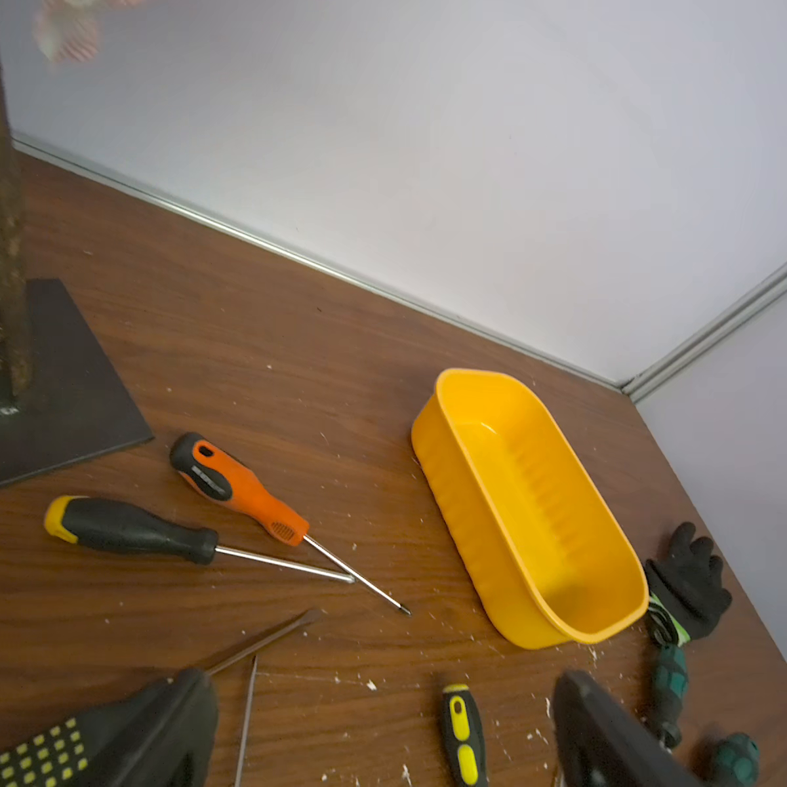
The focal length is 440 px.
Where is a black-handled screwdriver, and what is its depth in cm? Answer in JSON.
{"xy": [100, 523], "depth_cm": 23.7}
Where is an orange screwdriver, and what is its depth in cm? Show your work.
Location: (222, 479)
Opposite edges: (173, 445), (410, 610)
Size in the image = √((410 - 173)² + (610 - 445)²) = 289 px
Real size ≈ 20.2 cm
Distance from the camera = focal length × real size / size in the image = 440 × 20.2 / 289 = 30.8 cm
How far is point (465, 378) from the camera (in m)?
0.440
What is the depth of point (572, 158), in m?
0.517
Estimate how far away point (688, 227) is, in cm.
62.7
